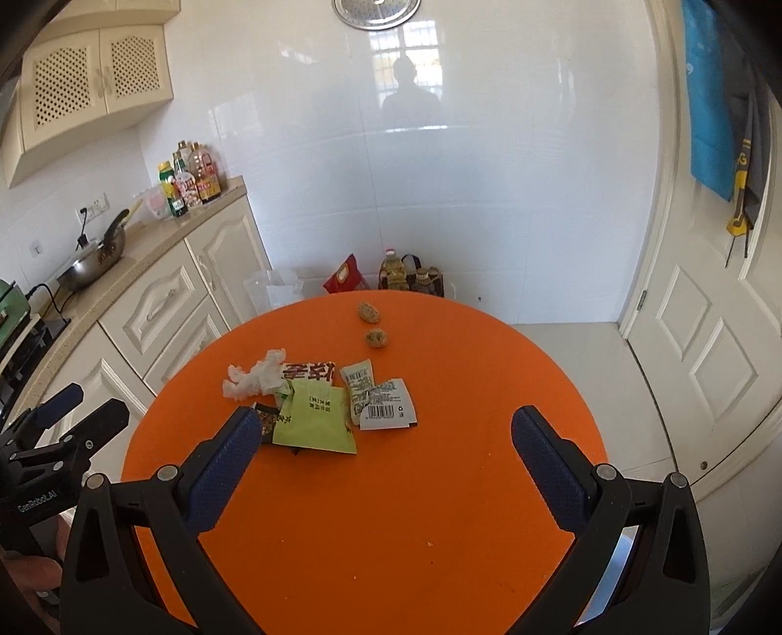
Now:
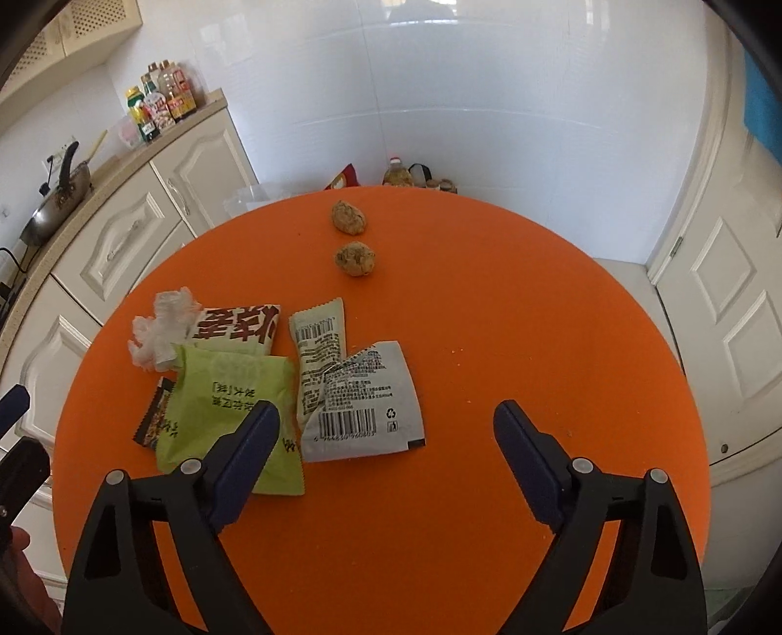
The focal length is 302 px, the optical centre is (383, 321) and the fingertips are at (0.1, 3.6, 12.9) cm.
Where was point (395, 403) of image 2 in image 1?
[402, 404]
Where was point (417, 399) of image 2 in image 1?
[412, 405]
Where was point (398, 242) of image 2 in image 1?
[399, 328]
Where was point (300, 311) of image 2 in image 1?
[346, 366]
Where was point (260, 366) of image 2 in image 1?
[331, 390]
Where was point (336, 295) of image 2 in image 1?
[366, 357]
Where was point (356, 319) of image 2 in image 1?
[379, 370]
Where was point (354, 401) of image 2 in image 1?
[384, 401]
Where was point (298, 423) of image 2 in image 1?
[352, 419]
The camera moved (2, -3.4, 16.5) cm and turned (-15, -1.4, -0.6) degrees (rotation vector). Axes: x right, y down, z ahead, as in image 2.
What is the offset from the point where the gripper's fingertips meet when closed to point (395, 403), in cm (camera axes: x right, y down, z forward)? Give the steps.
Match in image 1: (402, 404)
Lens distortion: small
Without the rotation = (402, 404) rotated by (15, 1.4, 0.6) degrees = (408, 323)
Disparity in y = 323 − 403 = -80 px
Pixels from centre = 323 − 321 = 2 px
Depth = (focal length × move down − pixels from centre × move ahead) ÷ disparity = (302 × (-3.4) − 2 × 16.5) ÷ (-80) = (-1026.8 − 33) ÷ (-80) = -1059.8 ÷ (-80) = 13.2 cm
Right of the camera = (x − centre x) × depth ÷ focal length = (395 − 383) × 13.2 ÷ 302 = 0.5 cm
Down from the camera = (y − centre y) × depth ÷ focal length = (403 − 321) × 13.2 ÷ 302 = 3.6 cm
From the fingertips = (right, down, depth) − fingertips = (0.5, 3.6, 13.2) − (0.1, 3.6, 12.9) = (0.4, 0.0, 0.3) cm
Between the fingers? yes
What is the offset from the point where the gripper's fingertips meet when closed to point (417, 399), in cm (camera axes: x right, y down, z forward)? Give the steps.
Match in image 1: (412, 405)
Lens distortion: small
Without the rotation = (412, 405) rotated by (15, 1.4, 0.6) degrees = (418, 324)
Disparity in y = 324 − 399 = -75 px
Pixels from centre = 324 − 321 = 3 px
Depth = (focal length × move down − pixels from centre × move ahead) ÷ disparity = (302 × (-3.4) − 3 × 16.5) ÷ (-75) = (-1026.8 − 49.5) ÷ (-75) = -1076.3 ÷ (-75) = 14.4 cm
Right of the camera = (x − centre x) × depth ÷ focal length = (417 − 383) × 14.4 ÷ 302 = 1.6 cm
Down from the camera = (y − centre y) × depth ÷ focal length = (399 − 321) × 14.4 ÷ 302 = 3.7 cm
From the fingertips = (right, down, depth) − fingertips = (1.6, 3.7, 14.4) − (0.1, 3.6, 12.9) = (1.5, 0.1, 1.5) cm
Between the fingers? maybe
